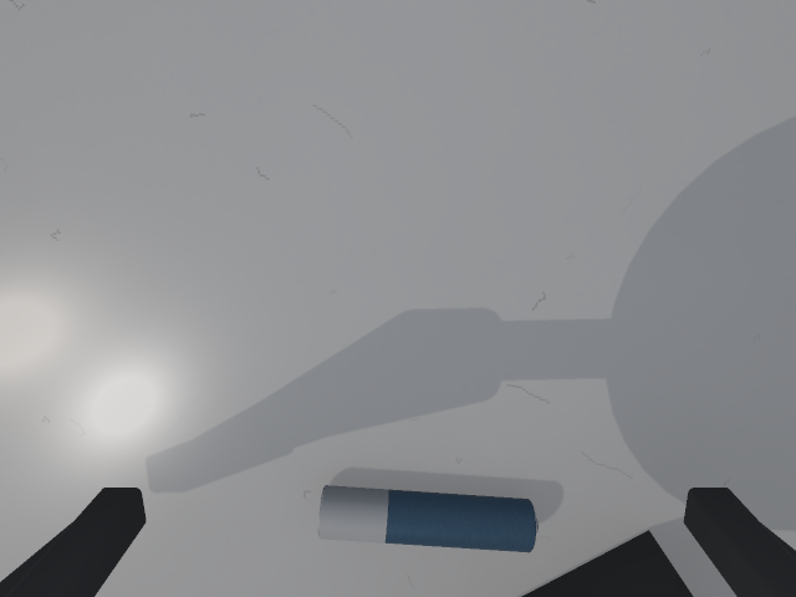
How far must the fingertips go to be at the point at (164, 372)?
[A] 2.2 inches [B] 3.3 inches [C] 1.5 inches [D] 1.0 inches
[A] 2.2 inches
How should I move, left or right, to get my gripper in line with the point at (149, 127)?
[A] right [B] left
[B] left
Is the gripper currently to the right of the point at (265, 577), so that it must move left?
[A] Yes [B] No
[A] Yes
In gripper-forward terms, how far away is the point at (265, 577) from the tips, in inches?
0.3 inches.
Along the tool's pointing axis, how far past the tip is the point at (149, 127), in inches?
0.3 inches.
